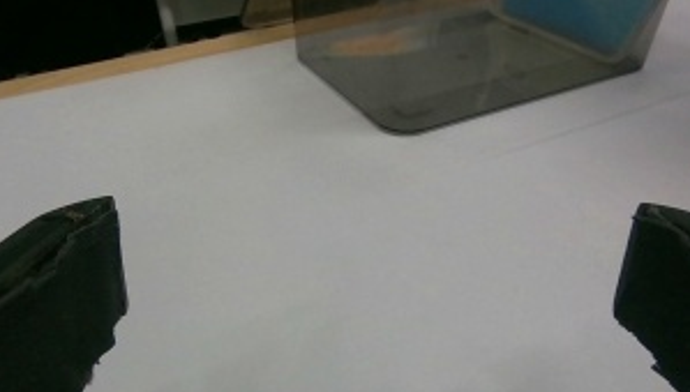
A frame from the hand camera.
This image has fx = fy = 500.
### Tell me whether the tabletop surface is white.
Yes, the tabletop surface is white.

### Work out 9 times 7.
It's 63.

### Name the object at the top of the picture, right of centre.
It is a see-through grey plastic bin.

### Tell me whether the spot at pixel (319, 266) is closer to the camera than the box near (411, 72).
yep

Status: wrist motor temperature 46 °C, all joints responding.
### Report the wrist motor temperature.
The wrist motor temperature is 46 °C.

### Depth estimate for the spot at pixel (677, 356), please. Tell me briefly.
From the viewpoint of this photo, the spot at pixel (677, 356) is 7.9 centimeters away.

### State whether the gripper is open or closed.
The gripper is open.

